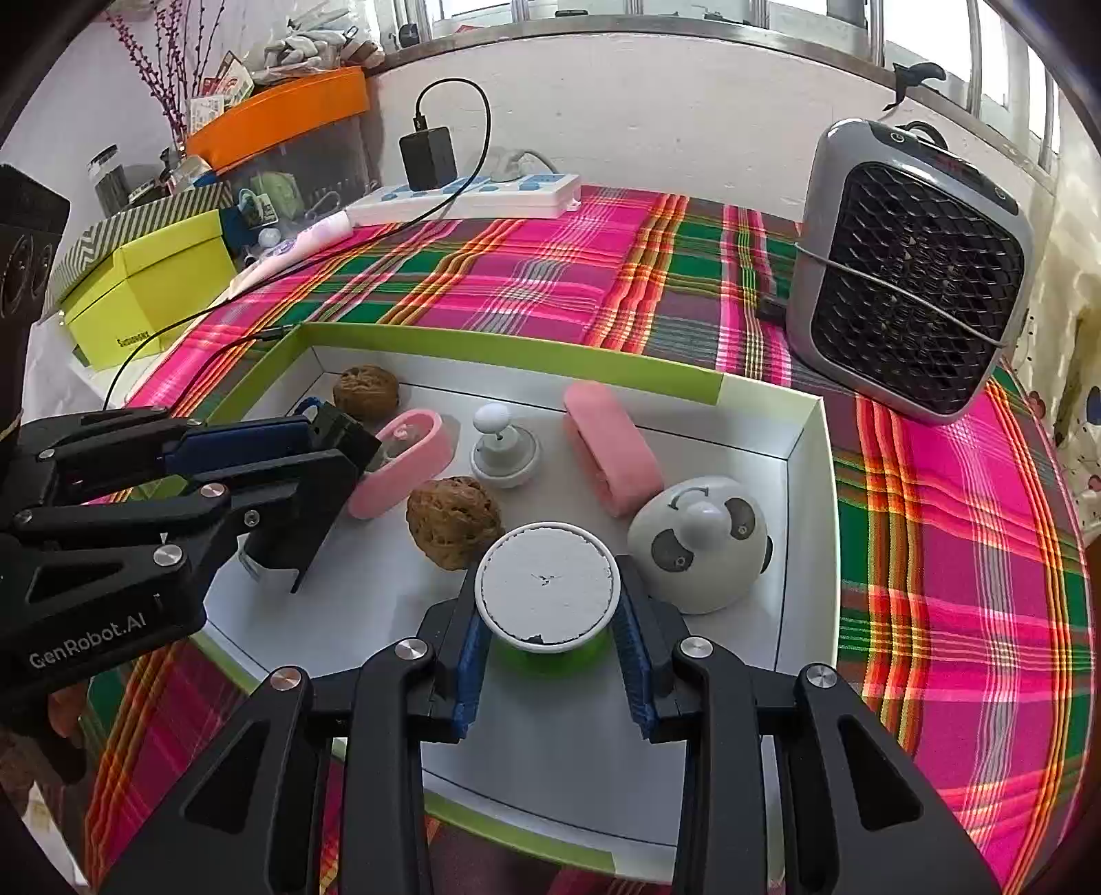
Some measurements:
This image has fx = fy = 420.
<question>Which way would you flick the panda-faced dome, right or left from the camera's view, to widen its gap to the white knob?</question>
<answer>Right</answer>
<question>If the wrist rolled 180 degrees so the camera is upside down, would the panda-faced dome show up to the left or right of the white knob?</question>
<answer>Left</answer>
